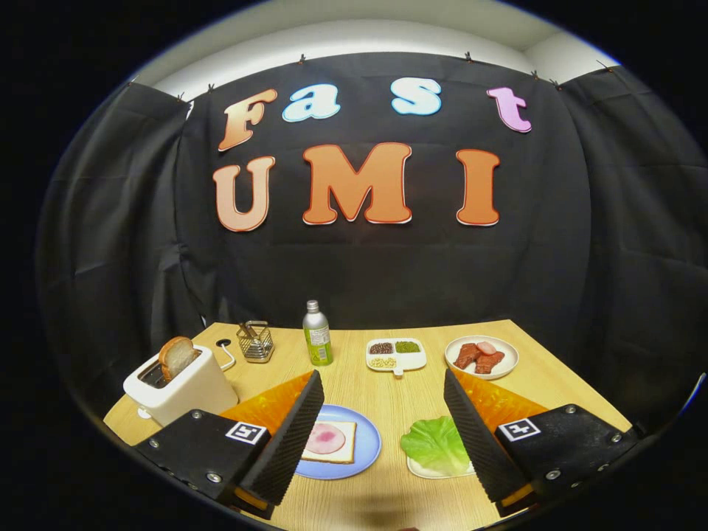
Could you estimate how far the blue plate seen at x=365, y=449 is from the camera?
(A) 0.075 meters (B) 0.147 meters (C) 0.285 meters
C
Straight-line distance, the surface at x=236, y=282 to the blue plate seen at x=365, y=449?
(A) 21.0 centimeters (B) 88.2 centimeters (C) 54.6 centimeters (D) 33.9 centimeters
B
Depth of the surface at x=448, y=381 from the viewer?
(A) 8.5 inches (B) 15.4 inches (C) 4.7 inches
C
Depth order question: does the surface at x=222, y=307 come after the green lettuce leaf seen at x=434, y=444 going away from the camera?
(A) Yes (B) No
A
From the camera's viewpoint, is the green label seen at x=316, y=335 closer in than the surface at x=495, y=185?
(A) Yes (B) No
A
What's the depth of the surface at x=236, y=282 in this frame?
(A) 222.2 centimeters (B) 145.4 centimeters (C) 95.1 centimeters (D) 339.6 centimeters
C
